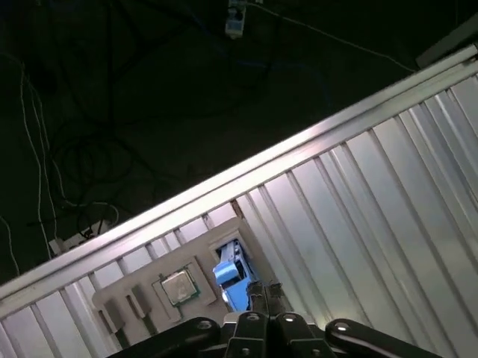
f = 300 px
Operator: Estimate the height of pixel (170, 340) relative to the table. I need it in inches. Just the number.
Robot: 10.7
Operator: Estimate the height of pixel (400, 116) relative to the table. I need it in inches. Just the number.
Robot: 0.0
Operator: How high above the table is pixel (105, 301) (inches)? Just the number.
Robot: 0.6
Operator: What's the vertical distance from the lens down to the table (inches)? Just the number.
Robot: 14.7
